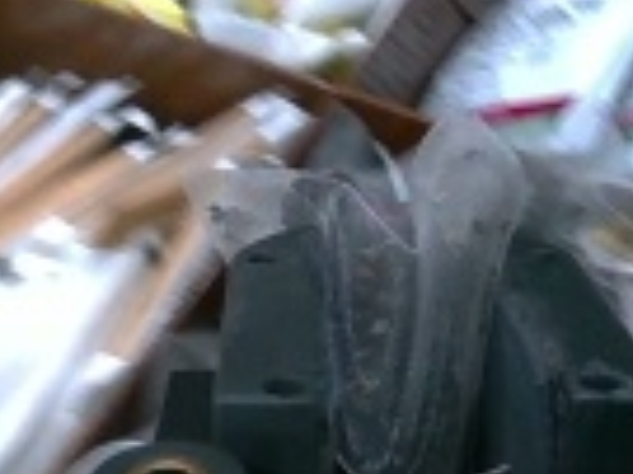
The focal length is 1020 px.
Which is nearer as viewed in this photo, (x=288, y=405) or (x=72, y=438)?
(x=288, y=405)

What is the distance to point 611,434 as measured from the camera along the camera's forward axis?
0.252 feet

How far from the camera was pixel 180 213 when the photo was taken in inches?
7.79

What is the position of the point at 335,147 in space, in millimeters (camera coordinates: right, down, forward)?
(4, -18, 208)

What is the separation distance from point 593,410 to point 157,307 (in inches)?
4.72

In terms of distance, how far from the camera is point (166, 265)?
192mm

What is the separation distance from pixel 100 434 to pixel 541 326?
10.6cm

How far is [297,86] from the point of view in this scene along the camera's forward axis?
21.6 cm

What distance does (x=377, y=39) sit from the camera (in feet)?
0.750

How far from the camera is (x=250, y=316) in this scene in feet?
0.292

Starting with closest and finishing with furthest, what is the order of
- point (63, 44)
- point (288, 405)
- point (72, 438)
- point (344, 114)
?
point (288, 405)
point (72, 438)
point (344, 114)
point (63, 44)

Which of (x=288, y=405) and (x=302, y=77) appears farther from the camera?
(x=302, y=77)

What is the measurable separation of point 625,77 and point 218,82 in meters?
0.088

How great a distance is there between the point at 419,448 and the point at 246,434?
3.1 cm

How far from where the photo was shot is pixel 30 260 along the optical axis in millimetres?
191

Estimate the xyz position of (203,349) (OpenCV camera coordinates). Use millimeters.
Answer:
(-20, 20, 184)

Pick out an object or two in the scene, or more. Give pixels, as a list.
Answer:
- clear tea-bag packet (419, 260)

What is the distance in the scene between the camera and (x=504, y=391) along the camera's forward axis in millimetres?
92
